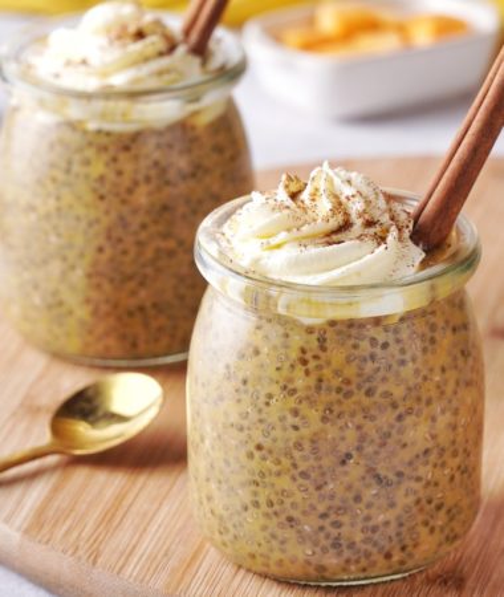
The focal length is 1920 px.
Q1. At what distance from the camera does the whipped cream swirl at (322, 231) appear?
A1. ~44.5cm

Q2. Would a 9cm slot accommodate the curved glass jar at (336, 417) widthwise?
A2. Yes

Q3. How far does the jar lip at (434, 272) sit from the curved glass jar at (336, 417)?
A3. ~4.0cm

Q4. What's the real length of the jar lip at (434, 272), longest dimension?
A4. ~6.6cm

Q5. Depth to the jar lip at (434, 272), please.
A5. ~43.8cm

